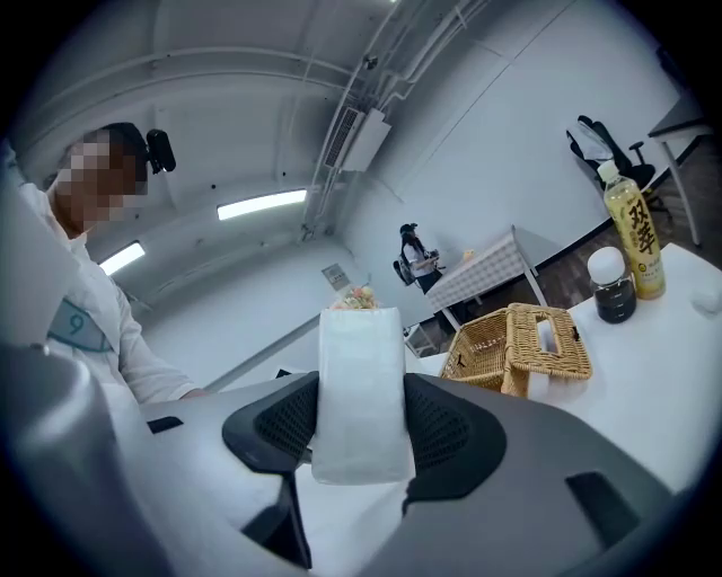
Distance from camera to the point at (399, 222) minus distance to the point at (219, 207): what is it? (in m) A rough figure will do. about 1.3 m
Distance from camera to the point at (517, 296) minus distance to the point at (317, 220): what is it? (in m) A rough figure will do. about -1.5 m
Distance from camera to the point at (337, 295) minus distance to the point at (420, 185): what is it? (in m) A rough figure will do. about 1.1 m
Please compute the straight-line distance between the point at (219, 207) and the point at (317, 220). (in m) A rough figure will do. about 1.9 m
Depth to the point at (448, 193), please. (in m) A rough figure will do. about 2.0 m
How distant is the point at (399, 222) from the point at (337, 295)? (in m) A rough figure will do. about 1.7 m
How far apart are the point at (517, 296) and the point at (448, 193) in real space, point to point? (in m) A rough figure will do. about 1.6 m
